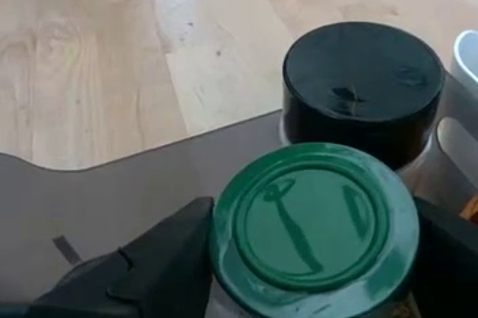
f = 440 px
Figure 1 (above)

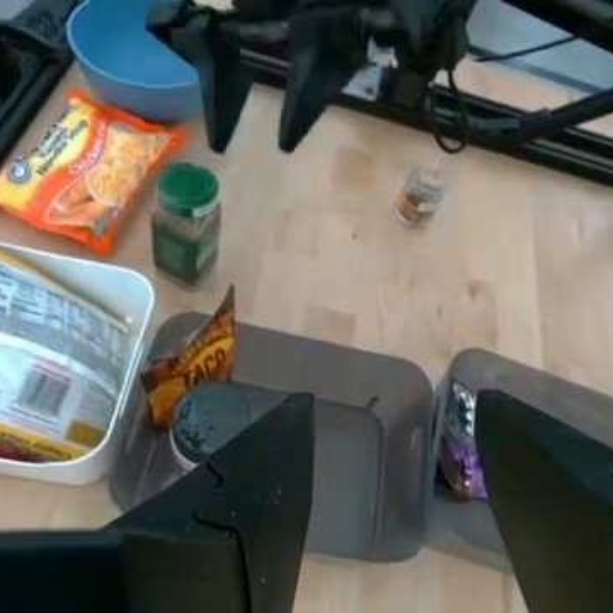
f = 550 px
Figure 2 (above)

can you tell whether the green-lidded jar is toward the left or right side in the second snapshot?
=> left
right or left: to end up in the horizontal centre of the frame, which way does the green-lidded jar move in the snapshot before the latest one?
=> left
